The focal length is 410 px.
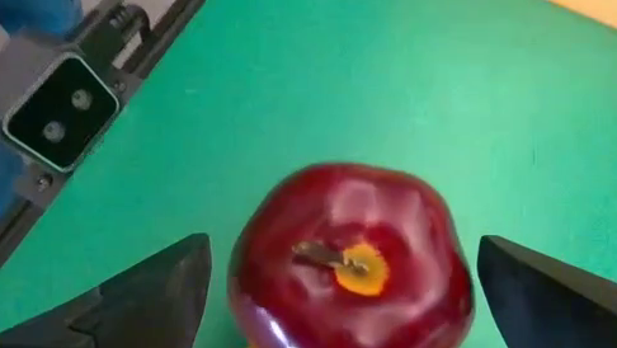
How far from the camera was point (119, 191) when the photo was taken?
18.8cm

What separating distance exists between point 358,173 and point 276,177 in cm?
8.9

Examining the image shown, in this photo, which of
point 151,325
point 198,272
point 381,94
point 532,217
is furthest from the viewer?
point 381,94

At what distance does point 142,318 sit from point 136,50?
7.13 inches

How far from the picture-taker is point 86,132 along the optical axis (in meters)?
0.19

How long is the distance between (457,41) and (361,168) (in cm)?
14.7

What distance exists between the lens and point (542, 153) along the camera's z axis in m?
0.20

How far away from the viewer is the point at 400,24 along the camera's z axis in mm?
224

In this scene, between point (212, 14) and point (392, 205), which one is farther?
point (212, 14)

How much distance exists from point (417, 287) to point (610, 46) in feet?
0.68

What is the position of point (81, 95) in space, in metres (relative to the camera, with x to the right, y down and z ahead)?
(-0.098, -0.034, 0.178)

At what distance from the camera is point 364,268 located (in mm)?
97

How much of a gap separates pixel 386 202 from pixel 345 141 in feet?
0.32

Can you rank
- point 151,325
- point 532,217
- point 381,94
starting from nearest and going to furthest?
point 151,325 < point 532,217 < point 381,94

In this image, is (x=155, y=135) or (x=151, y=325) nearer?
(x=151, y=325)

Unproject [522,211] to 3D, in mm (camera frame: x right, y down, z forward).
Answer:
(98, 17, 187)

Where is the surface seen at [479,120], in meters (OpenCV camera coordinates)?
(0.084, -0.027, 0.204)

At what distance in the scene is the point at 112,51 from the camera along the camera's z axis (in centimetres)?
19.4

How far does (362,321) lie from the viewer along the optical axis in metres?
0.09

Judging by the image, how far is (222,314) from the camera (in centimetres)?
16.9

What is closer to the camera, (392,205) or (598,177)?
(392,205)

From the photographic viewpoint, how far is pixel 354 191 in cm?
10.4

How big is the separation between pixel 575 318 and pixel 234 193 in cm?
14.3
